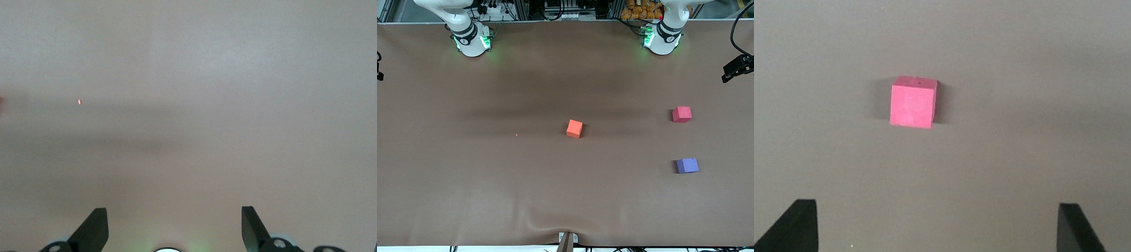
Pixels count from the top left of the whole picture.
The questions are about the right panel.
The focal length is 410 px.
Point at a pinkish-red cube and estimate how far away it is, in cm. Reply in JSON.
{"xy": [912, 101], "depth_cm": 58.3}
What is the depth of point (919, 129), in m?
0.652
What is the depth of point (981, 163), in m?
0.662
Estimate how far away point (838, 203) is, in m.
0.679
